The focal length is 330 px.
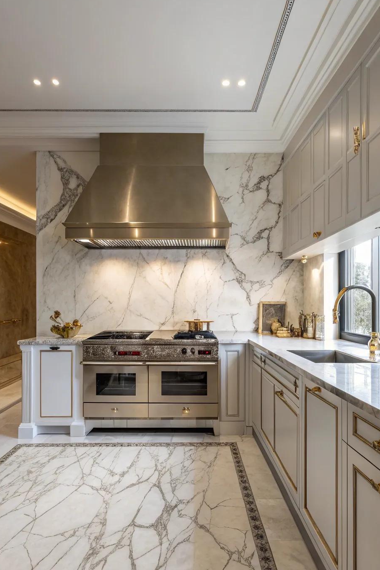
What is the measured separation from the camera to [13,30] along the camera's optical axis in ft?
7.01

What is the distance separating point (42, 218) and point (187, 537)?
306 cm

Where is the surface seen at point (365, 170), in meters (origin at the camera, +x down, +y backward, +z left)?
(-0.58, -1.71, -0.90)

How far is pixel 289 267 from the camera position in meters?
3.46

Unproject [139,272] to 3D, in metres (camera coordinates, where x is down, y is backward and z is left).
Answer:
(-0.13, -3.45, 0.52)

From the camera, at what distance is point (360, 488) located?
3.53 feet

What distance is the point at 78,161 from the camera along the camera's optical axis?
3.46 m

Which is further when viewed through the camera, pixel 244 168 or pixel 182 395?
pixel 244 168

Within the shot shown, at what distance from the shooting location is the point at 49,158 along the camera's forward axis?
3456mm

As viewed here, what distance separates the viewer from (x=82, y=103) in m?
2.88

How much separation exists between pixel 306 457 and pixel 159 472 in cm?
113

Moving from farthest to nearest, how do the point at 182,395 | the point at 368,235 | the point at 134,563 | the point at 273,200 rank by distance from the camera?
1. the point at 273,200
2. the point at 182,395
3. the point at 368,235
4. the point at 134,563

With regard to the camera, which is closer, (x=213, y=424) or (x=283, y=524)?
(x=283, y=524)

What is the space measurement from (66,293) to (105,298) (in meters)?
0.41

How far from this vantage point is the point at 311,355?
90.0 inches

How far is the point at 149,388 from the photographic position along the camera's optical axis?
2914 millimetres

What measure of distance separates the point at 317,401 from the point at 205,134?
271 cm

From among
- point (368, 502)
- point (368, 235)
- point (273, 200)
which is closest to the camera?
point (368, 502)

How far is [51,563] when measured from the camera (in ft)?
4.88

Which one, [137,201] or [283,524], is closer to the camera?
[283,524]

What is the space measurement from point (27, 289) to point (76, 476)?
4.09 metres

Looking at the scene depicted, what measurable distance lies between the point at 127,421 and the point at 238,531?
1.53 m

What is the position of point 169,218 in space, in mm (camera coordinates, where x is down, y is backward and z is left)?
(-571, -2900, 179)
